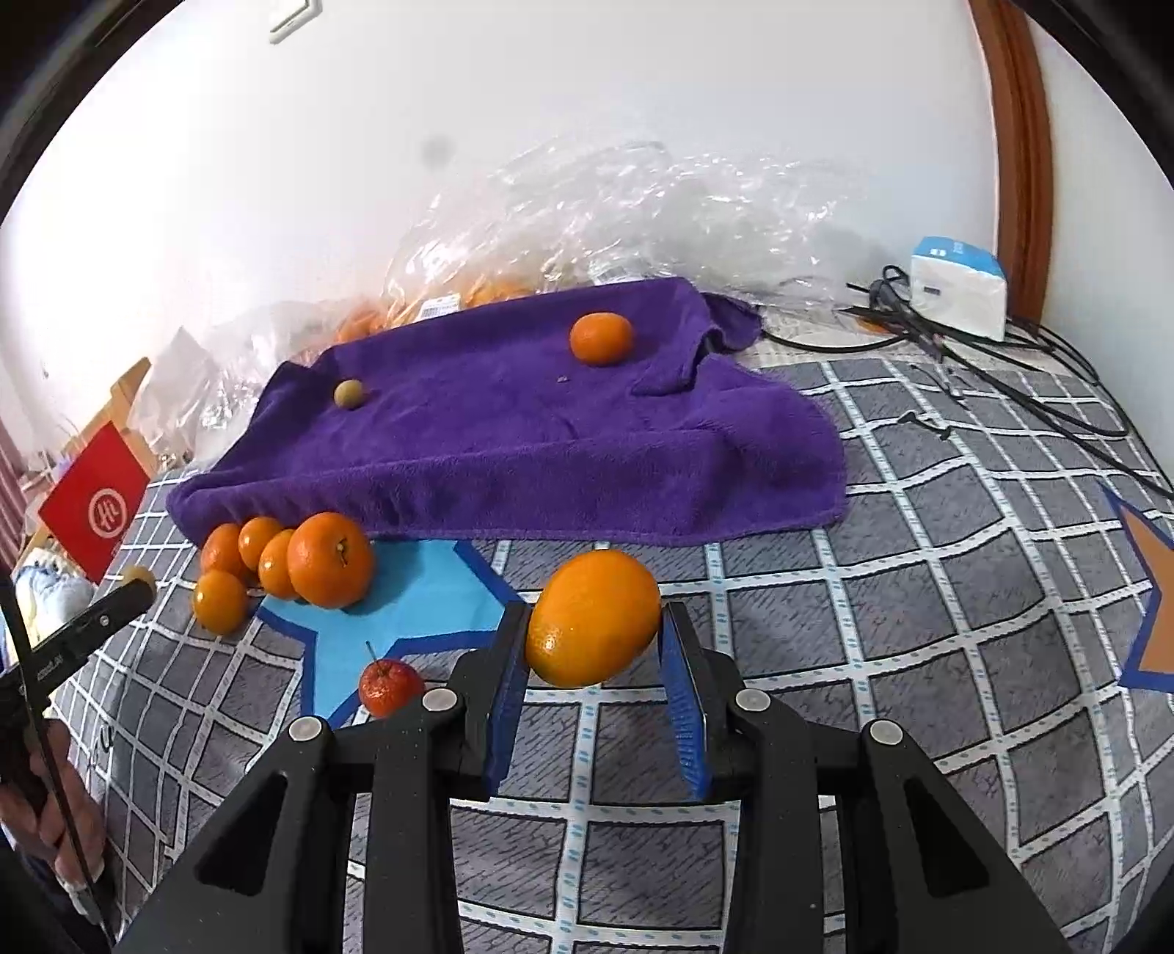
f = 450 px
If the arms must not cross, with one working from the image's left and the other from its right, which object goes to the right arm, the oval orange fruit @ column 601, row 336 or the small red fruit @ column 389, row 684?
the oval orange fruit

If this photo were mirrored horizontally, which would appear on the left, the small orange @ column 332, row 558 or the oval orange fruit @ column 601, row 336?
the oval orange fruit

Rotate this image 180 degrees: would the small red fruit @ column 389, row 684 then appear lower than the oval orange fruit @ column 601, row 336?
no

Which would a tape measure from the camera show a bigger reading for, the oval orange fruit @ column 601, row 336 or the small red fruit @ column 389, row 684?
the oval orange fruit

